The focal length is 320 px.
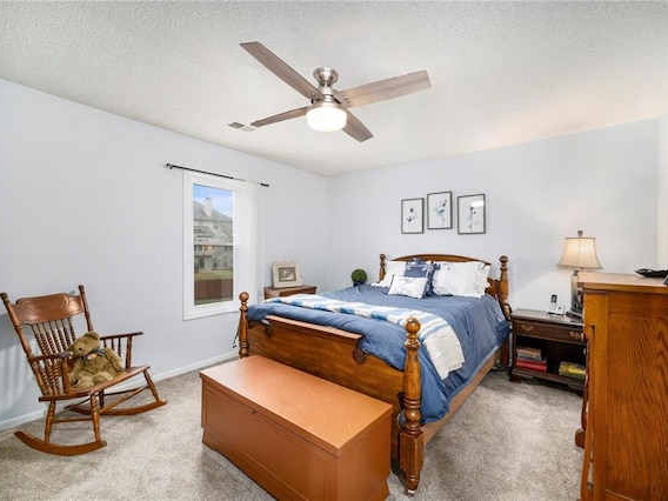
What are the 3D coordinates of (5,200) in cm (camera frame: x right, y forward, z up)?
(-240, 238, 37)

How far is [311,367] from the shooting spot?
2.18 meters

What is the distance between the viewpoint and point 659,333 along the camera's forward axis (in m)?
1.11

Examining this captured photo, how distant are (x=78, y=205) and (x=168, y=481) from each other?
2.26 metres

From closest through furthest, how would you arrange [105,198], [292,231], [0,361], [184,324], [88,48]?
[88,48]
[0,361]
[105,198]
[184,324]
[292,231]

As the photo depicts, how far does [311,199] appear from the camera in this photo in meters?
4.86

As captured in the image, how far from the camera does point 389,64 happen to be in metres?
1.99

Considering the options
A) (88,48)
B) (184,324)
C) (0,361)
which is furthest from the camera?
(184,324)

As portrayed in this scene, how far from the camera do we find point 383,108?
8.72ft

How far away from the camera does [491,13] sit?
157 cm

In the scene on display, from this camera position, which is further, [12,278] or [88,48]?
[12,278]

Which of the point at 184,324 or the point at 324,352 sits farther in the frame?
the point at 184,324

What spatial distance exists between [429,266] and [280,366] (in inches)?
83.1

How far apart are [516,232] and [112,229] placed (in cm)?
408

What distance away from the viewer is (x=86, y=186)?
2743 millimetres

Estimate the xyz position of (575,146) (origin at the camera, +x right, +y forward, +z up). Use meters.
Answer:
(2.44, 3.12, 1.05)

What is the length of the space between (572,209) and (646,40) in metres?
1.74

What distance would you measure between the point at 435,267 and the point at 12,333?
12.3 feet

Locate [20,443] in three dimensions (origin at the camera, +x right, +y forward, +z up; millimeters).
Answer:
(-2055, 2131, -1271)

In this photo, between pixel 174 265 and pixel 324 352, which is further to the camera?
pixel 174 265

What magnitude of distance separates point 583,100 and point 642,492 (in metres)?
2.60

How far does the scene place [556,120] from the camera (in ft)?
9.25

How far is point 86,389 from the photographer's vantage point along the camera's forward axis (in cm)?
207
